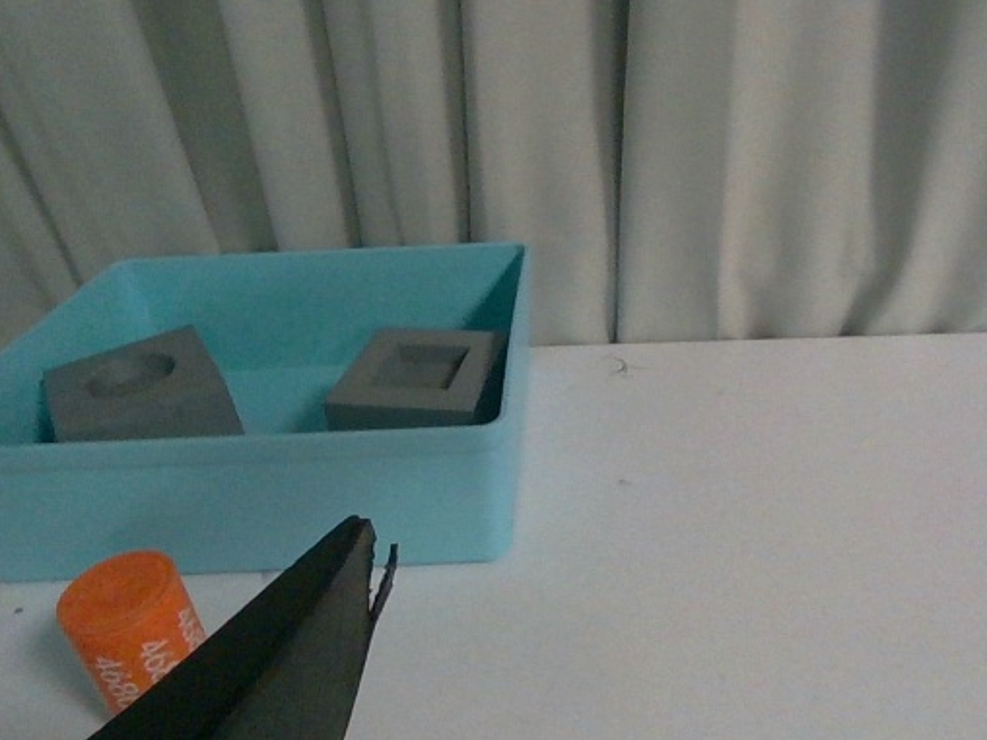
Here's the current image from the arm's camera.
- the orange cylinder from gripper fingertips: 311 mm.
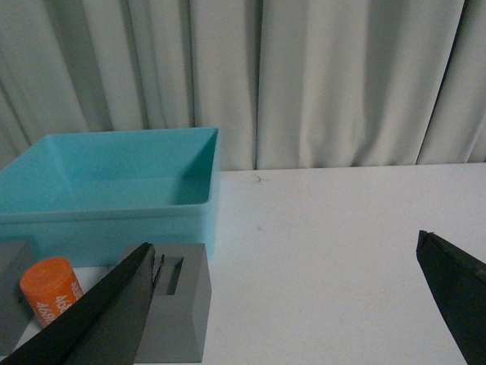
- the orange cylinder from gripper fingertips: 312 mm.
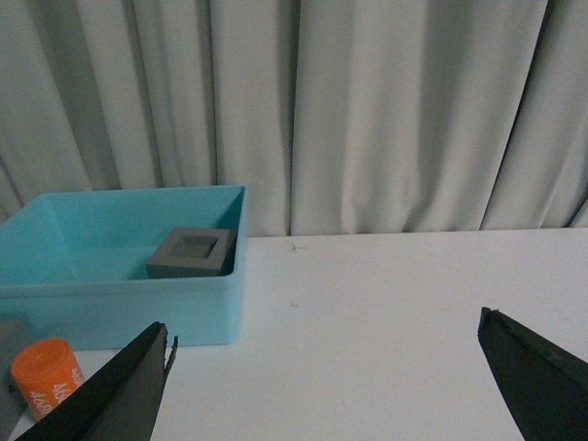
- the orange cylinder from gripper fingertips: 314 mm.
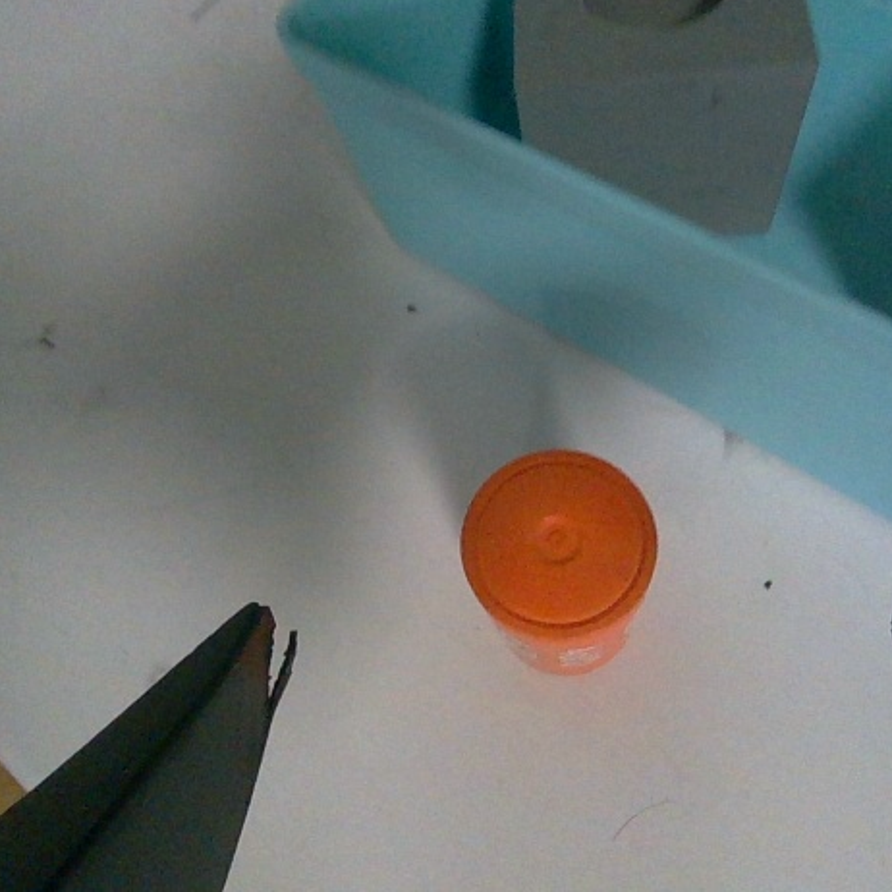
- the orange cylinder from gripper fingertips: 79 mm.
